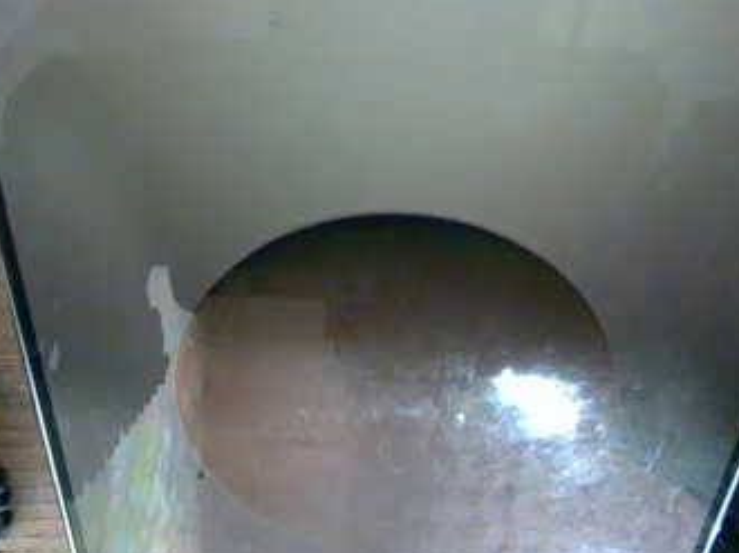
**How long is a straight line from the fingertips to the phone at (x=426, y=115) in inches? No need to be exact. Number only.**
2

